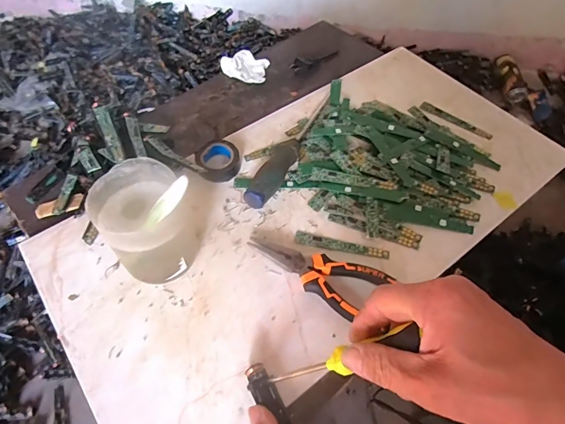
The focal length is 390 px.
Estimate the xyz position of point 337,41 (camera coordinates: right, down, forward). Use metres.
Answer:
(0.089, -0.277, 0.631)

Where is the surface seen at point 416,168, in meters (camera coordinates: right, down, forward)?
(0.156, -0.051, 0.453)

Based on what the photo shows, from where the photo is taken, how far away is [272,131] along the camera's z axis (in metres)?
0.503

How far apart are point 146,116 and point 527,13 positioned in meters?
1.037

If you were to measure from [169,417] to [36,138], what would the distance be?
95.6 centimetres

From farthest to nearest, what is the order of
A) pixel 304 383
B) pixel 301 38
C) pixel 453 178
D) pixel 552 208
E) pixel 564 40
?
pixel 564 40 → pixel 552 208 → pixel 301 38 → pixel 453 178 → pixel 304 383

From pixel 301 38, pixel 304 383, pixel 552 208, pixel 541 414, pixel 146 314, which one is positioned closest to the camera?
pixel 541 414

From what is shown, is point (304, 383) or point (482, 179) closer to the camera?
point (304, 383)

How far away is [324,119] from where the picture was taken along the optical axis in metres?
0.498

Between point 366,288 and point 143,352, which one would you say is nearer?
point 143,352

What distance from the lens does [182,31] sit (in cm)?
121.1

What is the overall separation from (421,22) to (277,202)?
3.123ft

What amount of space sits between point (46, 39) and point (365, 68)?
1.095 meters

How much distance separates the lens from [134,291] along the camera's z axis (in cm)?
37.4

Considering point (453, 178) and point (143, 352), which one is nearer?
point (143, 352)

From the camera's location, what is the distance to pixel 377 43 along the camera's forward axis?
1.148 meters

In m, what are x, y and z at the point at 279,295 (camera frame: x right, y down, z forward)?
(-0.003, 0.081, 0.375)

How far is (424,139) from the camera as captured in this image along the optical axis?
0.475 metres

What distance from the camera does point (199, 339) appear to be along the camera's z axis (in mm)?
351

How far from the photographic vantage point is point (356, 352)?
244 millimetres

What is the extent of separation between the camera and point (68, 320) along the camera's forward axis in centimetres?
35.4

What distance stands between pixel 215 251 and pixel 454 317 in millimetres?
249

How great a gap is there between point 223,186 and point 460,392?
0.316 meters
